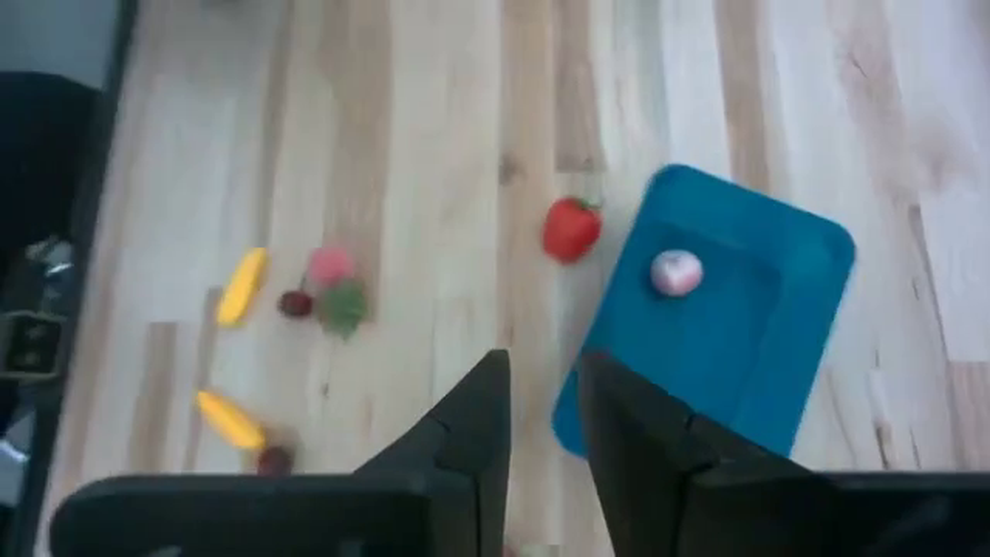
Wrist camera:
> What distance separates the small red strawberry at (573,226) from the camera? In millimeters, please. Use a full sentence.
The small red strawberry at (573,226) is at a depth of 340 millimeters.
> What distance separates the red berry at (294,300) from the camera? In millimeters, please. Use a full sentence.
The red berry at (294,300) is at a depth of 353 millimeters.
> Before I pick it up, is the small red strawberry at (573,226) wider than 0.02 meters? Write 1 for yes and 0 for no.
1
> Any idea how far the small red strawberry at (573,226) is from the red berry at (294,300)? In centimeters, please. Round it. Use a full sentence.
The vector from the small red strawberry at (573,226) to the red berry at (294,300) has a length of 20 centimeters.
